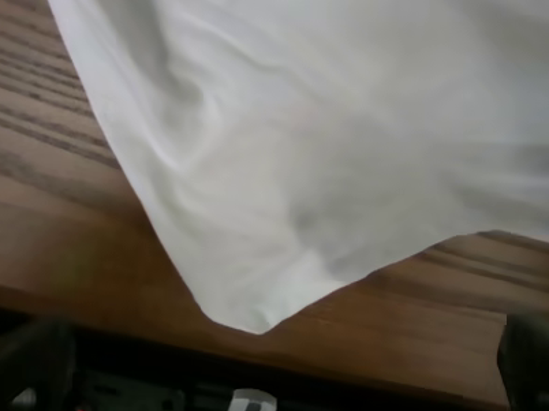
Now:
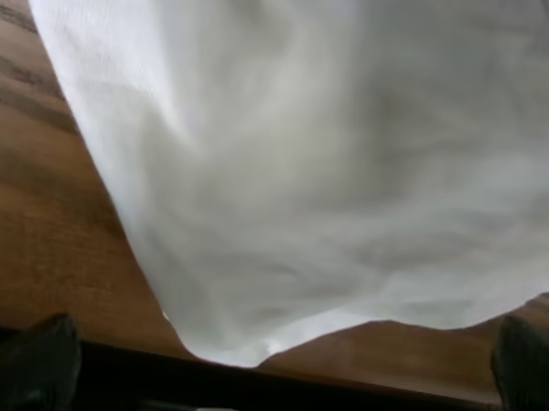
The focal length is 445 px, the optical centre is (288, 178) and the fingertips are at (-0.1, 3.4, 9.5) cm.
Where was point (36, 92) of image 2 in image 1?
[104, 150]
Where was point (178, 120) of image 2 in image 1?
[160, 150]
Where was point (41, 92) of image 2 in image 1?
[105, 149]
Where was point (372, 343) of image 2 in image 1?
[359, 325]
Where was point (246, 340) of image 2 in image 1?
[249, 315]
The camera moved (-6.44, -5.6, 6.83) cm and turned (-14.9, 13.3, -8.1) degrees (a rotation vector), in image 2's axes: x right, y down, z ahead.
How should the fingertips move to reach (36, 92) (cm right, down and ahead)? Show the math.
In image 1: (104, 150)
Lens distortion: small
With the camera's turn undone = (104, 150) rotated by (14.9, -13.3, 8.1) degrees = (-34, -25)
Parallax in y = -25 − 92 = -117 px
Pixels from centre = -25 − 178 = -203 px
Depth = (focal length × move down − pixels from centre × move ahead) ÷ parallax = (445 × (-5.6) − (-203) × 6.83) ÷ (-117) = (-2492 − (-1386.49)) ÷ (-117) = -1105.51 ÷ (-117) = 9.4 cm
Right of the camera = (x − centre x) × depth ÷ focal length = (36 − 288) × 9.4 ÷ 445 = -5.3 cm
Down from the camera = (y − centre y) × depth ÷ focal length = (92 − 178) × 9.4 ÷ 445 = -1.8 cm
Offset = (right, down, depth) − fingertips = (-5.3, -1.8, 9.4) − (-0.1, 3.4, 9.5) = (-5.2, -5.2, -0.1) cm
Would closing now pinch that exact spot? no
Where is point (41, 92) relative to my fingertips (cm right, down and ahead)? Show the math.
In image 1: (105, 149)
Lens distortion: small
With the camera's turn undone = (105, 149) rotated by (14.9, -13.3, 8.1) degrees = (-33, -26)
Parallax in y = -26 − 92 = -118 px
Pixels from centre = -26 − 178 = -204 px
Depth = (focal length × move down − pixels from centre × move ahead) ÷ parallax = (445 × (-5.6) − (-204) × 6.83) ÷ (-118) = (-2492 − (-1393.32)) ÷ (-118) = -1098.68 ÷ (-118) = 9.3 cm
Right of the camera = (x − centre x) × depth ÷ focal length = (41 − 288) × 9.3 ÷ 445 = -5.2 cm
Down from the camera = (y − centre y) × depth ÷ focal length = (92 − 178) × 9.3 ÷ 445 = -1.8 cm
Offset = (right, down, depth) − fingertips = (-5.2, -1.8, 9.3) − (-0.1, 3.4, 9.5) = (-5.1, -5.2, -0.2) cm
Would closing now pinch that exact spot? no
